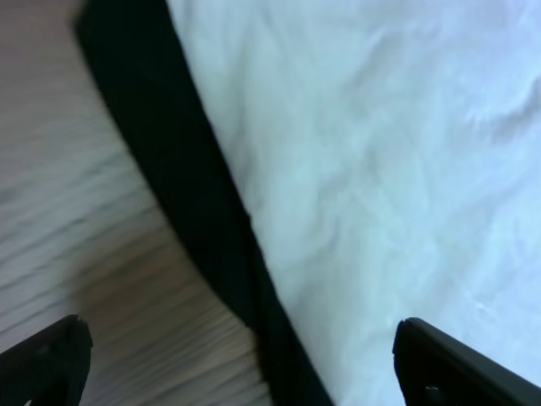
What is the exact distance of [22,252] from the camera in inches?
6.17

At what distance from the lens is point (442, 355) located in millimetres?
76

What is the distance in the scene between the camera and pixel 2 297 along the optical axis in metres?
0.15

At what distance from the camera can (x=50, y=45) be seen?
0.17m

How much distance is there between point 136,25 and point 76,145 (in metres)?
0.07

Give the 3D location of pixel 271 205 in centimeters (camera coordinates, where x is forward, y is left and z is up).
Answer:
(18.8, 0.0, -0.1)

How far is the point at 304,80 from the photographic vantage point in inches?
7.70

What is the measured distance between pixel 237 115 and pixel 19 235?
0.12m

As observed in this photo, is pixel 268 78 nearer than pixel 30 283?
No

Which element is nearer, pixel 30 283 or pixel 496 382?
pixel 496 382

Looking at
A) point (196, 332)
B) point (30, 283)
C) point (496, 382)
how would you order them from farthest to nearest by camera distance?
point (196, 332)
point (30, 283)
point (496, 382)

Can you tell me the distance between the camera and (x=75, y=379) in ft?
0.28

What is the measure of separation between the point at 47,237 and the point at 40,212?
0.039 feet

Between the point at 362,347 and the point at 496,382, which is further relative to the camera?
the point at 362,347

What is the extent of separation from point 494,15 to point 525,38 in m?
0.03

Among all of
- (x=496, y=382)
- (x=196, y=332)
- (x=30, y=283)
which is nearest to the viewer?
(x=496, y=382)

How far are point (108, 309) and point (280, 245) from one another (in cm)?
8.9

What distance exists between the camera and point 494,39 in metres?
0.26

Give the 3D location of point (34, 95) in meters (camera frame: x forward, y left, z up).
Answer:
(0.161, 0.109, 0.050)

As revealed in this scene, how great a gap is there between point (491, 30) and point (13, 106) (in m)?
0.29

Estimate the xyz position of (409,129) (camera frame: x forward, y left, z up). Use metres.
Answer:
(0.223, -0.081, 0.043)

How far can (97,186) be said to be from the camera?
17.0 centimetres

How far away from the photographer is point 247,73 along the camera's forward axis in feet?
0.60
